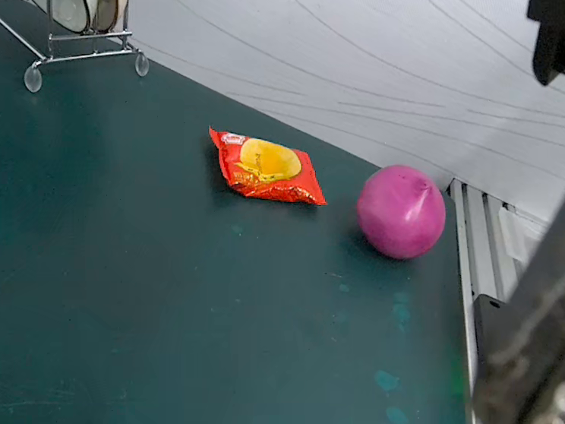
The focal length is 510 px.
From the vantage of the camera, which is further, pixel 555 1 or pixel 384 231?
pixel 384 231

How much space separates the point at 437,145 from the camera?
625mm

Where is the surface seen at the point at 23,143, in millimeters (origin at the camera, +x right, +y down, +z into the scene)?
(-201, -46, 429)

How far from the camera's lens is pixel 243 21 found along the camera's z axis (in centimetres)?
62.8

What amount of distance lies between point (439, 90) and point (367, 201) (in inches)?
8.52

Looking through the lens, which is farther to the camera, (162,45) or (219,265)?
(162,45)

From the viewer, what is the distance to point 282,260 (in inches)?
16.76

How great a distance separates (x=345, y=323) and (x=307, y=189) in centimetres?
14.2

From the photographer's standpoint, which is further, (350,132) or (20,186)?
(350,132)

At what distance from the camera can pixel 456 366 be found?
394 mm

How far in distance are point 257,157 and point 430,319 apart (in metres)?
0.21

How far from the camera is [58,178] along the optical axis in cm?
41.1

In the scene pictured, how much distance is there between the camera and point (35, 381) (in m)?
0.28

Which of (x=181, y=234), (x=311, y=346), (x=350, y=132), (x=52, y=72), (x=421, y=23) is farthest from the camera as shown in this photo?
(x=350, y=132)

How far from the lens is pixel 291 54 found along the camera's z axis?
0.63 metres

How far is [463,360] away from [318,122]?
13.65 inches

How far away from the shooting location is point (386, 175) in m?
0.46

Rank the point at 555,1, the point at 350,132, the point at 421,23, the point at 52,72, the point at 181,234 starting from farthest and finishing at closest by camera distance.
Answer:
the point at 350,132, the point at 421,23, the point at 52,72, the point at 181,234, the point at 555,1

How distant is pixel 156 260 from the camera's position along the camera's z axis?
381mm

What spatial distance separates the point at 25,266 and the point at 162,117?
0.754 ft

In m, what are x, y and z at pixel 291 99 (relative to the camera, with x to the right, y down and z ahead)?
(0.015, -0.125, 0.651)

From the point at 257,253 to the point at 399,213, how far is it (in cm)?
12.5

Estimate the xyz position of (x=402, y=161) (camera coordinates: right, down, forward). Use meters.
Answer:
(0.153, -0.056, 0.643)
